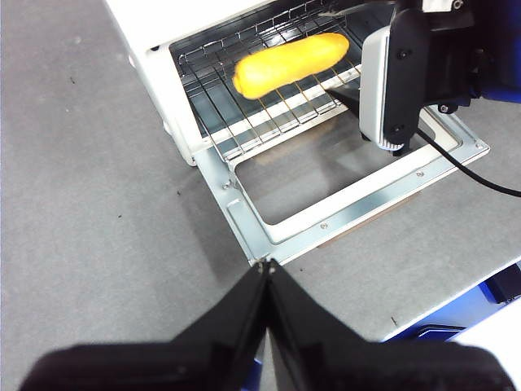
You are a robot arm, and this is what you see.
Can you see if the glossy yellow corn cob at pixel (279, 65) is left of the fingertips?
no
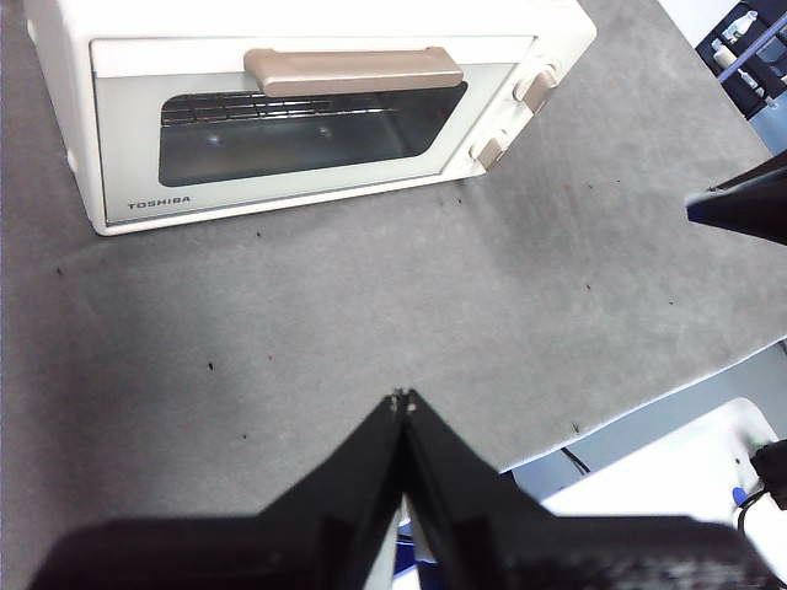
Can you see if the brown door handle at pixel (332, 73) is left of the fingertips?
yes
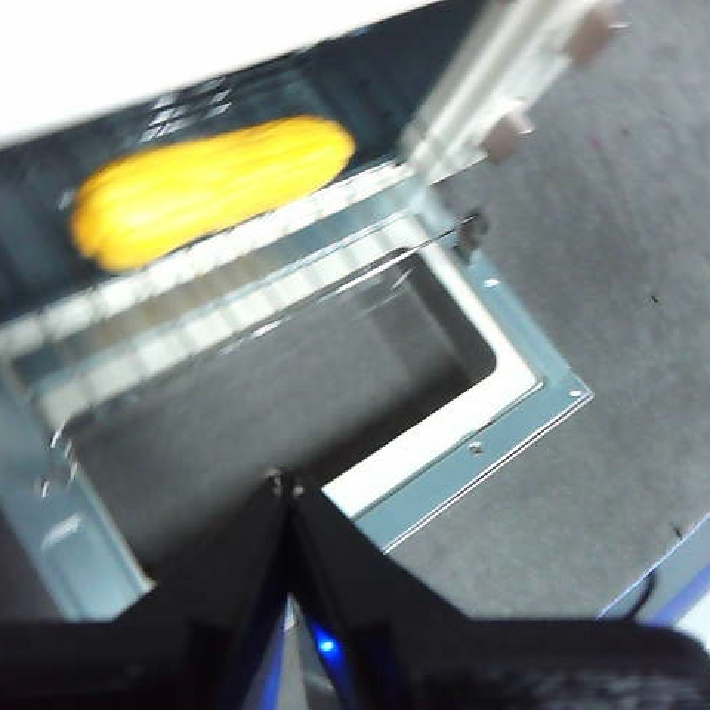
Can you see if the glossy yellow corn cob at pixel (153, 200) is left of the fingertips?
yes
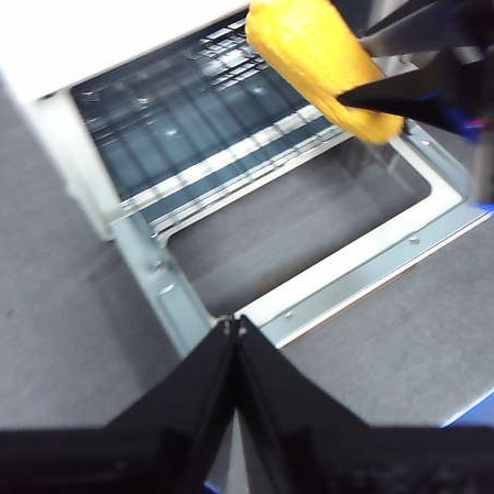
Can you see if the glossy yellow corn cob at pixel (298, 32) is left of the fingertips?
no
